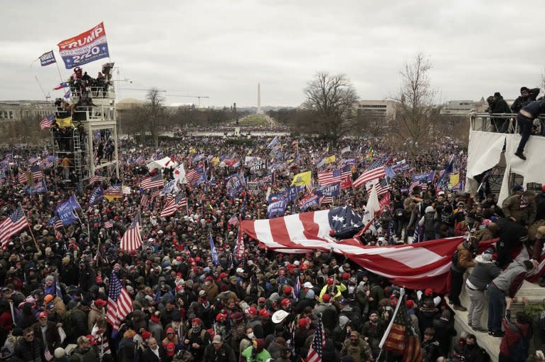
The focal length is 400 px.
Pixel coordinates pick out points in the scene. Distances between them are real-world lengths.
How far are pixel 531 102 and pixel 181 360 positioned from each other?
886 centimetres

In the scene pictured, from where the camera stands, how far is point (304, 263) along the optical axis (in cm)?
1007

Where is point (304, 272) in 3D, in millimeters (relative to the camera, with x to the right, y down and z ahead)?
(748, 2118, 9245)

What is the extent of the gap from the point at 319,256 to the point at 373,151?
34.2 m

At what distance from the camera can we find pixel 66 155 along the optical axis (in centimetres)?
2609

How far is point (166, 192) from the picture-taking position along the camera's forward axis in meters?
19.8

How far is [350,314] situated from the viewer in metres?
7.41

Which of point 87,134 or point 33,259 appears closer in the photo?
point 33,259

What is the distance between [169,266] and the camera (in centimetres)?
1049

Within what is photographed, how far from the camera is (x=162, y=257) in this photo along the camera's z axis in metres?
11.8

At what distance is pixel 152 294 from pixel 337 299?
387 centimetres

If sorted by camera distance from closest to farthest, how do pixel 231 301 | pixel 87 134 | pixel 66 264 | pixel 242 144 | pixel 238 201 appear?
pixel 231 301 → pixel 66 264 → pixel 238 201 → pixel 87 134 → pixel 242 144

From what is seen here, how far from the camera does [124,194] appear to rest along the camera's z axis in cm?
2109

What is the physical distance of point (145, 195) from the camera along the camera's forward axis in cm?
2000

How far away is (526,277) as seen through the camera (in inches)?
266

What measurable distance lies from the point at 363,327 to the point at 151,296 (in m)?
4.32

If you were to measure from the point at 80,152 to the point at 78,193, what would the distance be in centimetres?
267

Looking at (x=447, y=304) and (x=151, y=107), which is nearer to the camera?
(x=447, y=304)

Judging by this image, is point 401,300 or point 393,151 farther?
point 393,151

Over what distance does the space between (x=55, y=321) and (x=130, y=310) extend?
4.32 feet

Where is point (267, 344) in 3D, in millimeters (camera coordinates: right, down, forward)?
(-76, 2686, 6584)

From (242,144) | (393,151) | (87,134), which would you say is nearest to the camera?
(87,134)

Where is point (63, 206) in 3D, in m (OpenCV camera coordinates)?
(-7.58, 0.93, 14.50)
